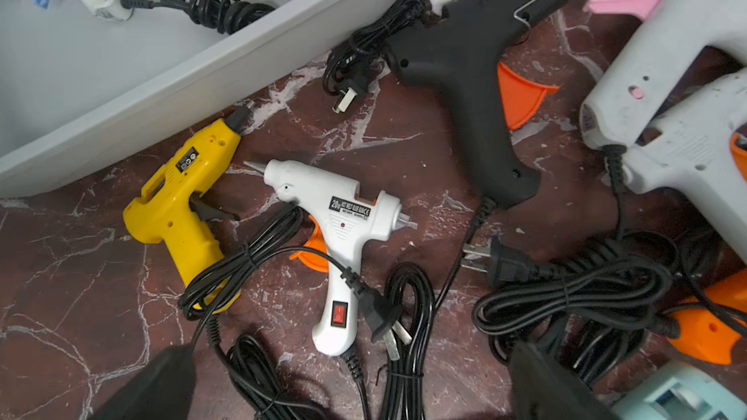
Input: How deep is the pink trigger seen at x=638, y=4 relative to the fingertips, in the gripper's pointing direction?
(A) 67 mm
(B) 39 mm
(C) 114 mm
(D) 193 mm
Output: (D) 193 mm
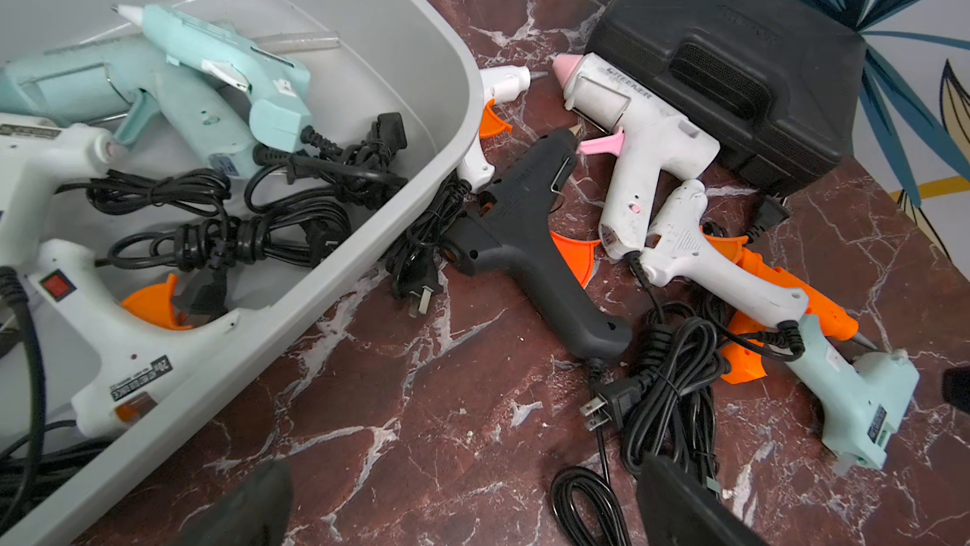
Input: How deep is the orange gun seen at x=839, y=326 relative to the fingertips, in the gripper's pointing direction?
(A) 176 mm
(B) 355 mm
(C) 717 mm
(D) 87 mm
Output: (A) 176 mm
